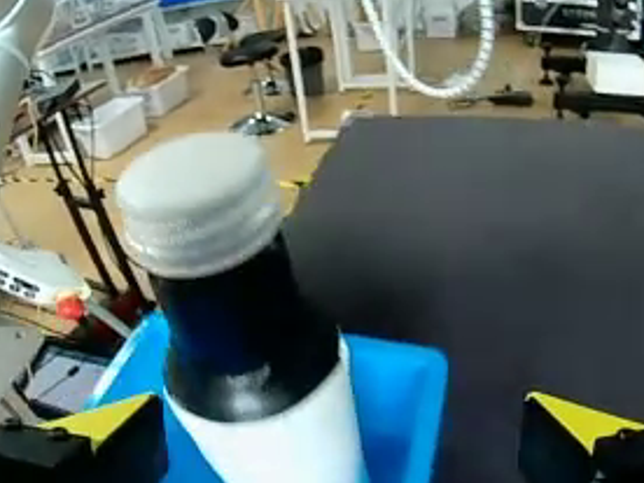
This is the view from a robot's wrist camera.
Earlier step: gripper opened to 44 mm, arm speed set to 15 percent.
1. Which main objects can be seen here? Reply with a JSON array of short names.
["bottle", "blue container", "dark tabletop", "stool", "white bins", "gripper fingers"]
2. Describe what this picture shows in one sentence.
A dark bottle with a white label and a pale cap is seen up close by a blue container and a dark tabletop, with a cluttered workshop or lab behind.
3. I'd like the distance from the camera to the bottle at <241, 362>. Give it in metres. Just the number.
0.137
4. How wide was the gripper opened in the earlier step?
44 mm
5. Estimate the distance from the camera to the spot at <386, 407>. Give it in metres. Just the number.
0.242
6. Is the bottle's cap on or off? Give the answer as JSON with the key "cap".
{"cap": "on"}
